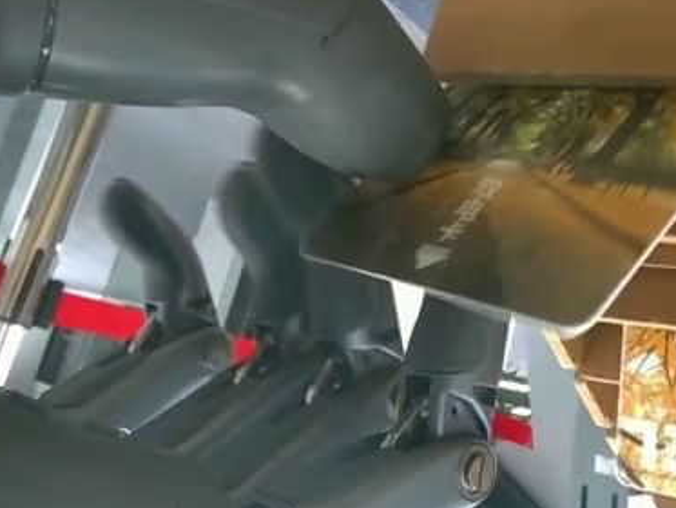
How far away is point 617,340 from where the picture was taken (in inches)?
6.47

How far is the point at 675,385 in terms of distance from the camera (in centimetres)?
14.9

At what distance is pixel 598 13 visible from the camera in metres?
0.103

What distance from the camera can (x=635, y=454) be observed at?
156 mm

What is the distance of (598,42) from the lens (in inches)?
3.98

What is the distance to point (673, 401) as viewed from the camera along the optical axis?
5.90 inches

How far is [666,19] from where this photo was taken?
9.6cm
